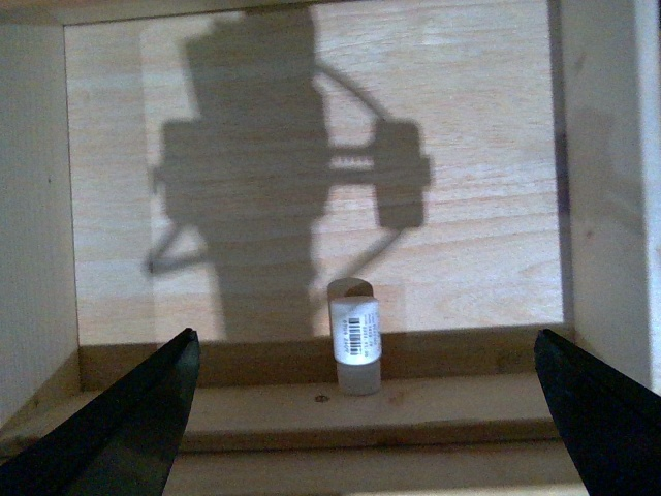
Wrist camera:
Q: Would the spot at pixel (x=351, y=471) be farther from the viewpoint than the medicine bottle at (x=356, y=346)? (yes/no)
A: no
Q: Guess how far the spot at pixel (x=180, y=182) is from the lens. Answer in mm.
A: Approximately 275mm.
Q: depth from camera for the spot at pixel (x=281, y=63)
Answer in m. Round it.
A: 0.27m or so.
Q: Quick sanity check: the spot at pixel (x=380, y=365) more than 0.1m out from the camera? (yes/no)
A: yes
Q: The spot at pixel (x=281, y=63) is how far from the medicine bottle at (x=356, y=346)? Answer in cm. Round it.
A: About 19cm apart.
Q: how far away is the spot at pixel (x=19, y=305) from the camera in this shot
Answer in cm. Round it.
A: Roughly 23cm from the viewpoint.
